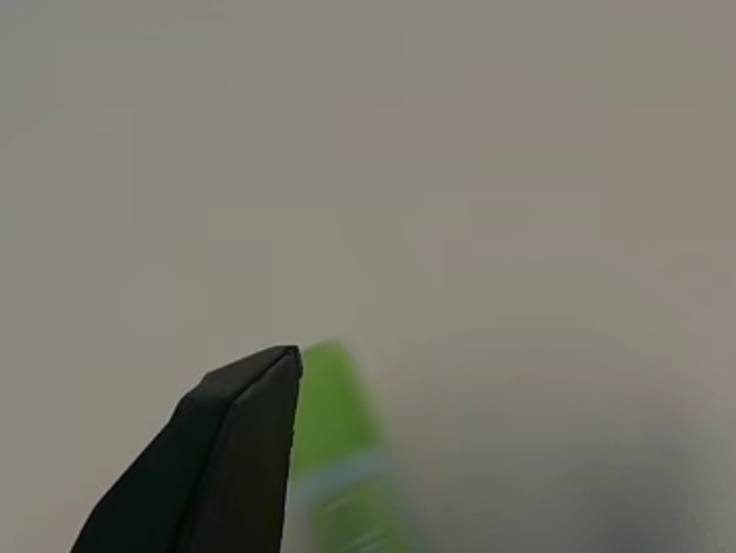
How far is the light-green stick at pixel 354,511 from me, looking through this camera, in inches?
8in
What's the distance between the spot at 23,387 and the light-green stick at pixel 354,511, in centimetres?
10cm
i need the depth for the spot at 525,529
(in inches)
7in
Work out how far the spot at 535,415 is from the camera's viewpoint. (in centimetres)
20cm
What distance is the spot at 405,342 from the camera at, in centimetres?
22cm
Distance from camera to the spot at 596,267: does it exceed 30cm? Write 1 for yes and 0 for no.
0
